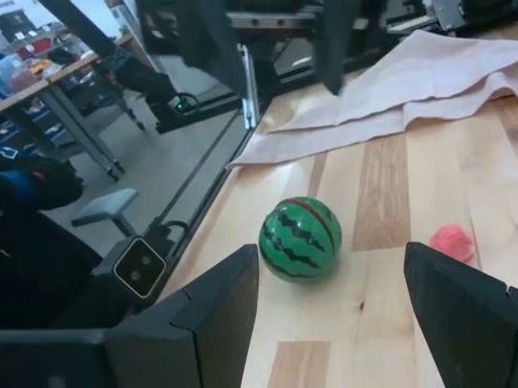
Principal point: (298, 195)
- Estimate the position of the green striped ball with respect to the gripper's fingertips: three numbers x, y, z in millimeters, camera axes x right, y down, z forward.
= (-10, 14, 127)
